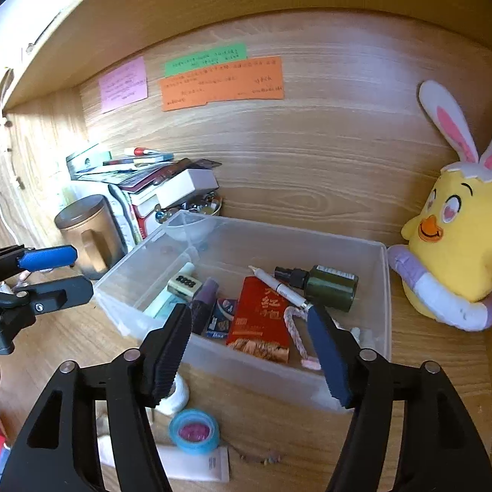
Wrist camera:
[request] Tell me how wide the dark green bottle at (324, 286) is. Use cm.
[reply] about 4 centimeters
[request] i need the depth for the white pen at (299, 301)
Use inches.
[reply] about 9 inches
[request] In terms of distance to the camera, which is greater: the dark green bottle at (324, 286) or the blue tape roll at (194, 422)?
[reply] the dark green bottle
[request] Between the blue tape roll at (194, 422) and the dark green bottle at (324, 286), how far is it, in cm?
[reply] about 18 centimeters
